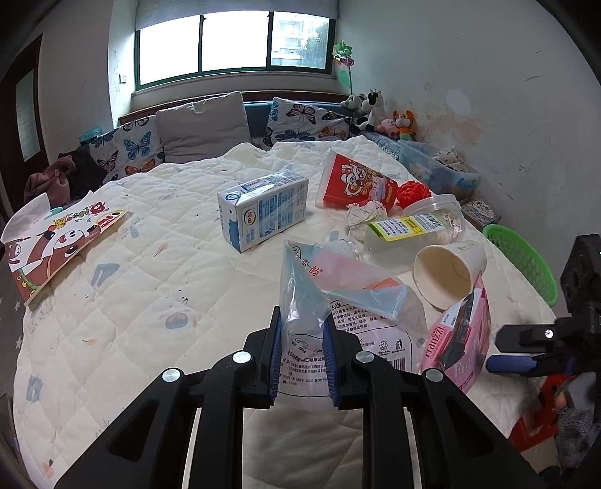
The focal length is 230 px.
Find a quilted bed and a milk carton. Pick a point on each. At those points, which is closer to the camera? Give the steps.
Quilted bed: at (131, 282), depth ≈ 22.0 cm
Milk carton: at (263, 210), depth ≈ 25.1 cm
Comparison: 22.0 < 25.1
Closer to the camera: quilted bed
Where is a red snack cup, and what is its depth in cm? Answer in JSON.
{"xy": [357, 184], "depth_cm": 30.6}
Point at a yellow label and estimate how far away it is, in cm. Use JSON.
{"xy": [409, 229], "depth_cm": 22.6}
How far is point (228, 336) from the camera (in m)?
0.186
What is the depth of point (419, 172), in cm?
101.4
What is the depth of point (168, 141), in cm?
120.4
